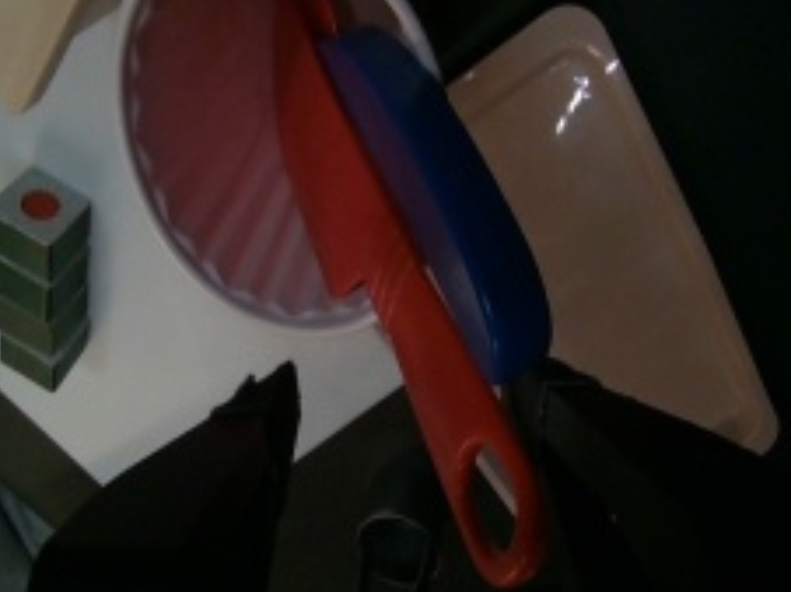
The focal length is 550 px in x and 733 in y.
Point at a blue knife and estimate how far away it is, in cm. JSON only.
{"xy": [449, 204], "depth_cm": 12.1}
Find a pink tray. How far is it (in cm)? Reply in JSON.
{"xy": [642, 225], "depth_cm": 25.7}
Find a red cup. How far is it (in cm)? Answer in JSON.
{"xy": [257, 134], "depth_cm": 22.5}
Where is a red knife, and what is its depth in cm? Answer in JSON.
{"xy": [411, 331], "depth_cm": 15.0}
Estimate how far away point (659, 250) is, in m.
0.260
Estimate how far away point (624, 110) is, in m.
0.234
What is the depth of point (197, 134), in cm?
19.5
